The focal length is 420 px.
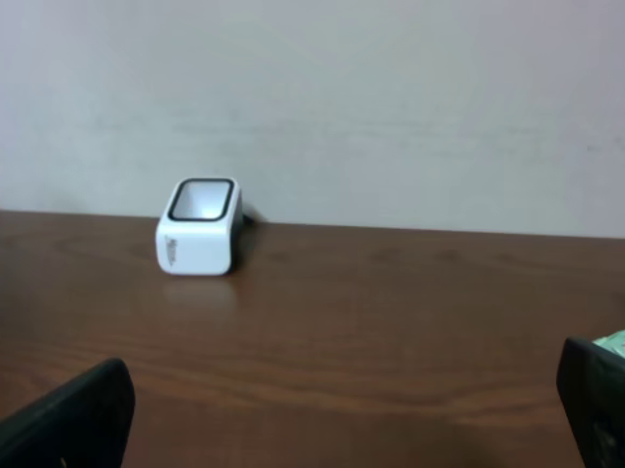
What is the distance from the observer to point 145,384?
0.357 metres

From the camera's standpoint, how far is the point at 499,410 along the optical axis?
0.324 meters

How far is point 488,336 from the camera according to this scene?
1.331ft

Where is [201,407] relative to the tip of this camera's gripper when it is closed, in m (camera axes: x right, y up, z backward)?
(-0.091, -0.102, -0.240)

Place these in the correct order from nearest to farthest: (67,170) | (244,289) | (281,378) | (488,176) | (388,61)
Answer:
(281,378) < (244,289) < (388,61) < (488,176) < (67,170)

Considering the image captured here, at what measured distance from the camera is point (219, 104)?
56.9 cm

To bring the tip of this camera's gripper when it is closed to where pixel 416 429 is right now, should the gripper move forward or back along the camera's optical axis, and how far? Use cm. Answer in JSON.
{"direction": "forward", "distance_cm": 21.6}

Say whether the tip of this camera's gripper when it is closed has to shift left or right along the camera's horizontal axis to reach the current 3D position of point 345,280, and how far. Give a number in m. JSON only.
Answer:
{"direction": "right", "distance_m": 0.035}

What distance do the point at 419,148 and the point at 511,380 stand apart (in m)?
0.325

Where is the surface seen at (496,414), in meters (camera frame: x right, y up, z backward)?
(0.144, -0.140, -0.321)

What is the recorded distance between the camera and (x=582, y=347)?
0.084 meters

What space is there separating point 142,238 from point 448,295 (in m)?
0.414

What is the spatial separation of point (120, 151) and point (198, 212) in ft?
0.678

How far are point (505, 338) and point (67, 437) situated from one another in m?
0.405

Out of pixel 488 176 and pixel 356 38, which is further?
pixel 488 176

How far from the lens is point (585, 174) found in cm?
56.0

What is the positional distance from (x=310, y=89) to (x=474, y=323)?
34.8cm

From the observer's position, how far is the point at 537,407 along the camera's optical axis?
0.325m

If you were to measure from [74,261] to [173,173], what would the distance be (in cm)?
17.5

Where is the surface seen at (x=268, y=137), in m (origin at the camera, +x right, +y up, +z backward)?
(-0.059, 0.132, -0.581)

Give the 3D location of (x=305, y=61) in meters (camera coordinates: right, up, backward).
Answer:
(-0.008, 0.218, -0.532)

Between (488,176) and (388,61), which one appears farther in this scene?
(488,176)

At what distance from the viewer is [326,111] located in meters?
0.558

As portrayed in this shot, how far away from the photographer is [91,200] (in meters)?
0.660

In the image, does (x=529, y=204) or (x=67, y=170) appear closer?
(x=529, y=204)

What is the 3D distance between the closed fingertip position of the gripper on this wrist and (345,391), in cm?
27.0

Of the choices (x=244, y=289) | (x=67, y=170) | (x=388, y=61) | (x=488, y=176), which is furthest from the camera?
(x=67, y=170)
